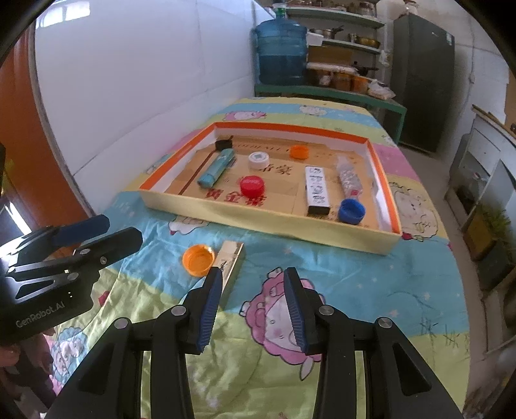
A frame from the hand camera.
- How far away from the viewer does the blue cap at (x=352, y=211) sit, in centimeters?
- 20.7 cm
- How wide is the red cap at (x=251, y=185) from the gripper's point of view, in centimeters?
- 2.9 cm
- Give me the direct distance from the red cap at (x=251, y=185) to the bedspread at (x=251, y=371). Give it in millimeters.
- 194 mm
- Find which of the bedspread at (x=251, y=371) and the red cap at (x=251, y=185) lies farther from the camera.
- the red cap
